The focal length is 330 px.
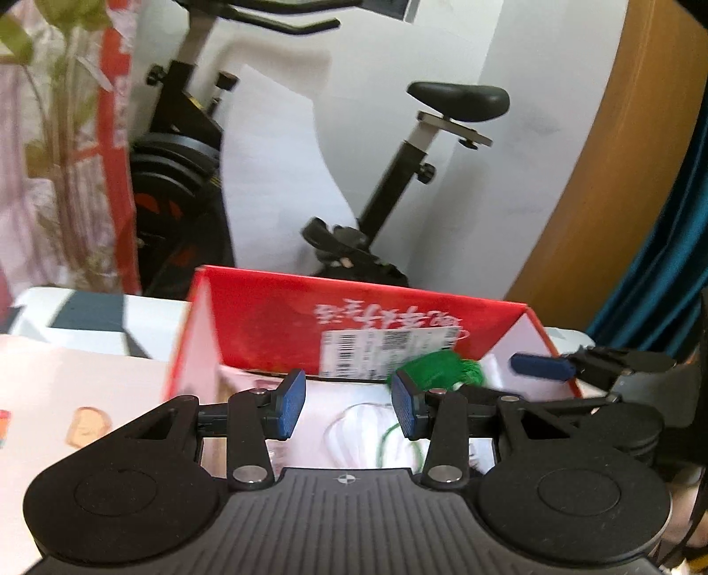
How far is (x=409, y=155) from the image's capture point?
0.739m

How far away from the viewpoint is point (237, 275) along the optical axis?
233 millimetres

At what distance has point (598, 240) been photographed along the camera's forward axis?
1.837ft

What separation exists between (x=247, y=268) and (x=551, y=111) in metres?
0.792

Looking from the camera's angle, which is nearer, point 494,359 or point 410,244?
point 494,359

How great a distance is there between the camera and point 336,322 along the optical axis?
276mm

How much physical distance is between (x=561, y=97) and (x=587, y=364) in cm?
67.8

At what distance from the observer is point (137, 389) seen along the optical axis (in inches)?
10.40

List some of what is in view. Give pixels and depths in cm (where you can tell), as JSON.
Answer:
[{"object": "blue curtain", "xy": [667, 269]}, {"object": "pouch", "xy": [437, 369], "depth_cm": 28.9}]

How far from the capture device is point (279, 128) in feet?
2.431

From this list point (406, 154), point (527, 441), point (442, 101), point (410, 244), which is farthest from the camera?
point (410, 244)

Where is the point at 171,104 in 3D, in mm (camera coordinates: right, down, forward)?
(-396, -434, 567)

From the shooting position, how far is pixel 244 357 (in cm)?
28.5

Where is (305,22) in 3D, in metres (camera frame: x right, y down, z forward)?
(-0.121, -0.787, 0.692)

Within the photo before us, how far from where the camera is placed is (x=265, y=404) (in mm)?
103

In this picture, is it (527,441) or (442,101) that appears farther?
(442,101)

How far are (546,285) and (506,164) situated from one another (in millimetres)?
344

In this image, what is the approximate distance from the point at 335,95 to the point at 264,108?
27.9 centimetres
